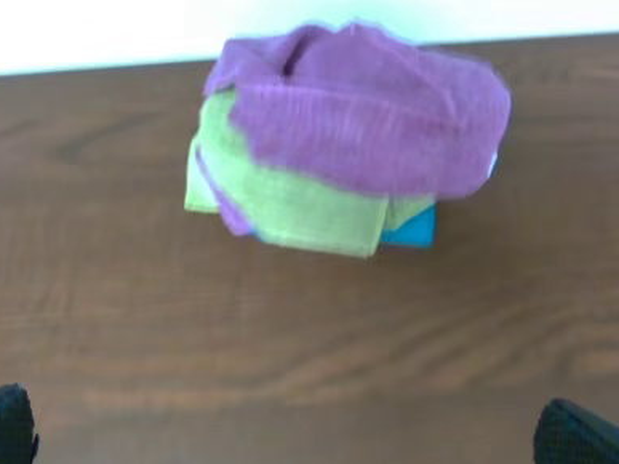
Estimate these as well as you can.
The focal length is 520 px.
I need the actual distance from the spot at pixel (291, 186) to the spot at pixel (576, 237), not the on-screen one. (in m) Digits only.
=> 0.262
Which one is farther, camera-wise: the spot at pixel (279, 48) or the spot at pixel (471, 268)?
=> spot at pixel (471, 268)
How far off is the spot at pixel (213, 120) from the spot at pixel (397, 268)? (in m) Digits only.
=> 0.193
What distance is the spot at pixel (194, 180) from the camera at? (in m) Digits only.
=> 0.456
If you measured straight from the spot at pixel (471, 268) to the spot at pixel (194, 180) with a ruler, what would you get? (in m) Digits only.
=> 0.249
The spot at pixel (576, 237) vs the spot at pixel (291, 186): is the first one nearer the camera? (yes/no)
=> no
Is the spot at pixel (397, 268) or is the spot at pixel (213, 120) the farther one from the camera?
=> spot at pixel (397, 268)
